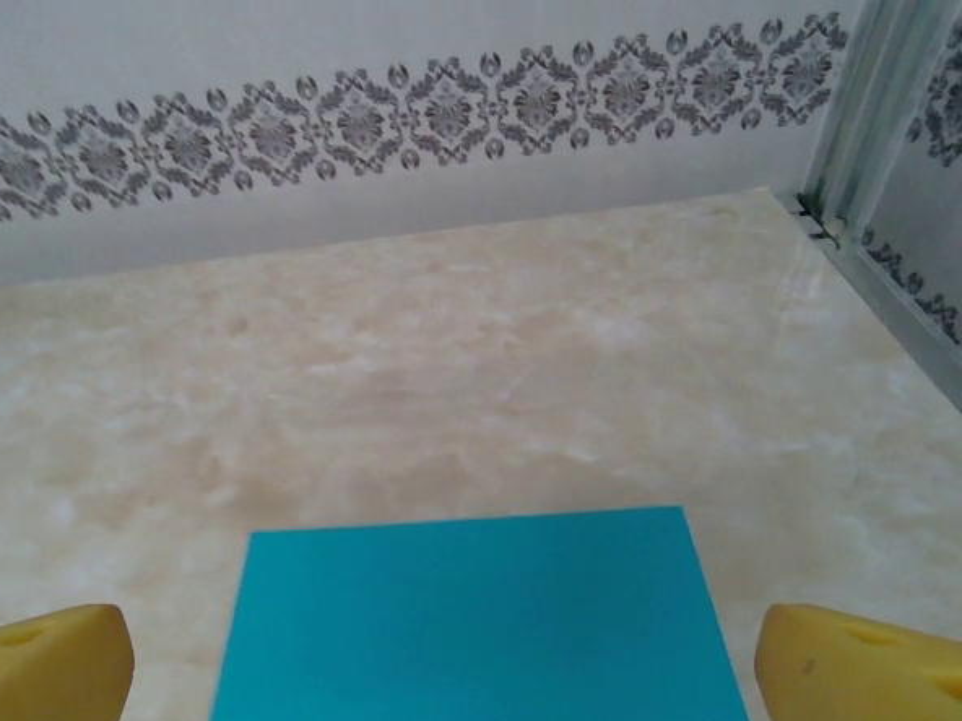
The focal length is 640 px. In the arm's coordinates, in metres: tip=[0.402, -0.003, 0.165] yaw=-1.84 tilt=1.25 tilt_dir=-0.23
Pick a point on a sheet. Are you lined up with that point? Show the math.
Sheet: at (475, 635)
Where the gripper would land if lowered vertically: below the picture
Offset right in the picture ≈ -0.005 m
Offset up in the picture ≈ 0.073 m
Picture right, in the arm's axes = (cos(yaw), sin(yaw)) = (cos(-1.84), sin(-1.84)) = (-0.266, -0.964)
Picture up, in the arm's axes = (-sin(yaw), cos(yaw)) = (0.964, -0.266)
Move = offset right × picture right + offset up × picture up = -0.005 × (-0.266, -0.964) + 0.073 × (0.964, -0.266) = (0.072, -0.015) m
New position = tip + move = (0.402, -0.003) + (0.072, -0.015) = (0.474, -0.018) m
Distance to move = √(0.072² + (-0.015)²) = 0.074 m
Lined up (within 0.02 m)? 0.074 ≥ 0.02, so no
